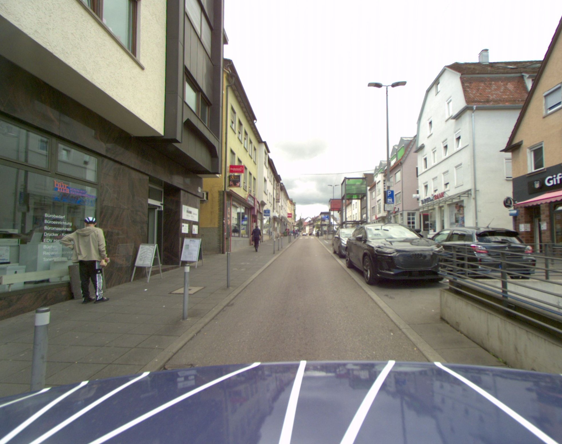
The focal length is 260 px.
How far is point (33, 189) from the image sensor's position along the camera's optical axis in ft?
26.5

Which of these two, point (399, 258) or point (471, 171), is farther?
point (471, 171)

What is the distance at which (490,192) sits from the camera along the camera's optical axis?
59.2 feet

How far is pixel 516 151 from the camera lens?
47.1ft

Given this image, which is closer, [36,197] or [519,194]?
[36,197]

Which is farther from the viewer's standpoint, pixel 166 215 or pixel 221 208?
pixel 221 208

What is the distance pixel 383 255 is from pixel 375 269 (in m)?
0.42

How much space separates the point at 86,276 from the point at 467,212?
2267cm

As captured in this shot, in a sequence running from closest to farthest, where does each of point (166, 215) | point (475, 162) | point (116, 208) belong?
point (116, 208) → point (166, 215) → point (475, 162)

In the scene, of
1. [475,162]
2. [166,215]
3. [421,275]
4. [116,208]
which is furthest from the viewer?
[475,162]

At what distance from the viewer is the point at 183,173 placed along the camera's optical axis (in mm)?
10342

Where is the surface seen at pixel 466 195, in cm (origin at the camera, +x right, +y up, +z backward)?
(1433, 203, -1897)

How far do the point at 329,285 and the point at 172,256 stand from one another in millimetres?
5903

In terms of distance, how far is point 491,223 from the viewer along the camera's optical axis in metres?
17.9

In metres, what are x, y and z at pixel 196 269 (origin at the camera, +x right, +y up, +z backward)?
(-3.19, -1.84, -10.35)

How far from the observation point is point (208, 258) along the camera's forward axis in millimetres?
13668

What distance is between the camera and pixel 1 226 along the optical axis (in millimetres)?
8061

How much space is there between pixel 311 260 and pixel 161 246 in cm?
685

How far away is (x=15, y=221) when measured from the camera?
26.4 ft

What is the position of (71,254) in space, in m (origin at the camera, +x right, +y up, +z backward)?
(-3.92, -0.63, -5.31)

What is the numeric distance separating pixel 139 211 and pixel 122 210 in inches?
28.1

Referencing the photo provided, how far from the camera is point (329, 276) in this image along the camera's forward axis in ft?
28.8

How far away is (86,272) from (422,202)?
29007 mm
